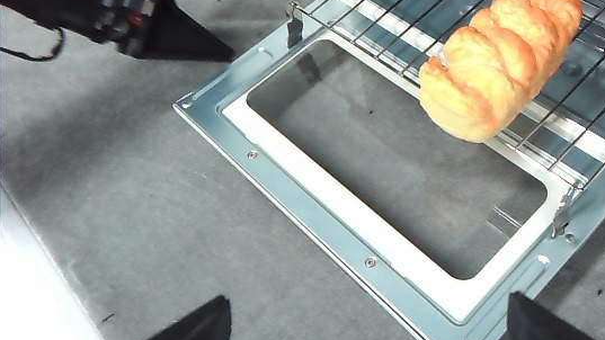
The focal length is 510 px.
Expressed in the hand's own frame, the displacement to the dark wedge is 15 centimeters to the left, 4 centimeters up and 33 centimeters forward.
